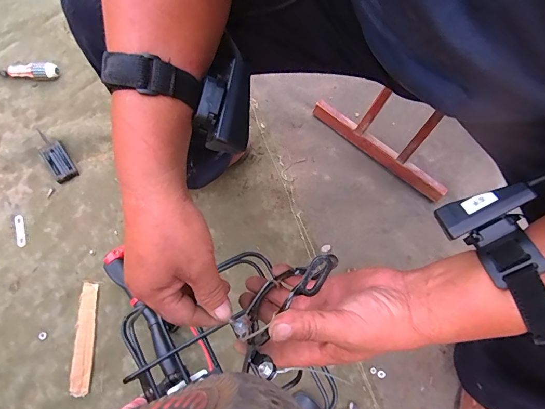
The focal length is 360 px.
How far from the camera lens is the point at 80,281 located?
2.333 ft

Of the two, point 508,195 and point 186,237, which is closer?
point 186,237

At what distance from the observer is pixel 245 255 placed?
22.06 inches

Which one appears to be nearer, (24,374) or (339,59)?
(339,59)

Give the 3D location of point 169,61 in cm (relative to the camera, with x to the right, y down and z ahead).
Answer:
(-7.2, -10.1, 25.6)

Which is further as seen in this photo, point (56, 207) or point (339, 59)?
point (56, 207)

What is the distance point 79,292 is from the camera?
27.95 inches

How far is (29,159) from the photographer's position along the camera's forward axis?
0.769 m

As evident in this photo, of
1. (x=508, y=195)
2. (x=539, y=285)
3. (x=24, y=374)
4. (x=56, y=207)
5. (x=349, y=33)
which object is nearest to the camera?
(x=539, y=285)

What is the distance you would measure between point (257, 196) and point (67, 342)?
1.519ft

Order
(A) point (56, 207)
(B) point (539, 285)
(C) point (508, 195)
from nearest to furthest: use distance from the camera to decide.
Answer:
1. (B) point (539, 285)
2. (C) point (508, 195)
3. (A) point (56, 207)

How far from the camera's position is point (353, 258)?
71.9 centimetres

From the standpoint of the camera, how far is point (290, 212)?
2.436 feet

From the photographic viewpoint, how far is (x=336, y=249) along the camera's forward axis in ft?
2.369

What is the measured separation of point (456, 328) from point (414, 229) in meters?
0.487

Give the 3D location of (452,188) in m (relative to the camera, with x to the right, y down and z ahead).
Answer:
(0.364, -0.032, 0.742)

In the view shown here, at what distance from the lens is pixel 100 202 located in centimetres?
75.6

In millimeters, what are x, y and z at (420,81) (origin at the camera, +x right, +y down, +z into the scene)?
(123, -103, 307)

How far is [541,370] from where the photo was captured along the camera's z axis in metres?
0.386

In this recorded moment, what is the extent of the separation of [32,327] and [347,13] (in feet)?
2.487

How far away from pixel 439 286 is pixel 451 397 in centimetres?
50.1

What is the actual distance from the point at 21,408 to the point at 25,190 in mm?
417

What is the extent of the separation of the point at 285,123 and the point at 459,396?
0.617 meters
